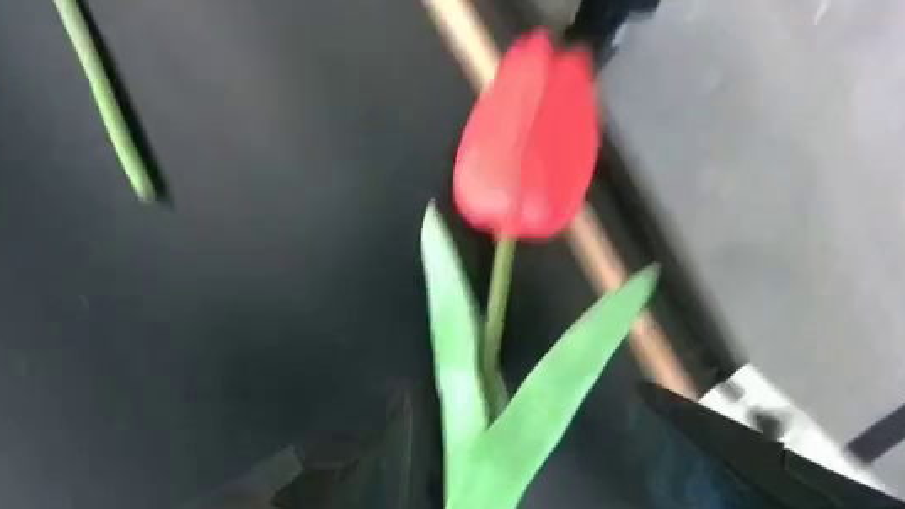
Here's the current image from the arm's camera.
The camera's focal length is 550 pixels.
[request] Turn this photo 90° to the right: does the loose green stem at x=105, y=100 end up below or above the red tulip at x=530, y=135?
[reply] Above
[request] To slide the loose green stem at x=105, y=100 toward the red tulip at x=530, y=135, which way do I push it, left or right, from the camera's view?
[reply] Right
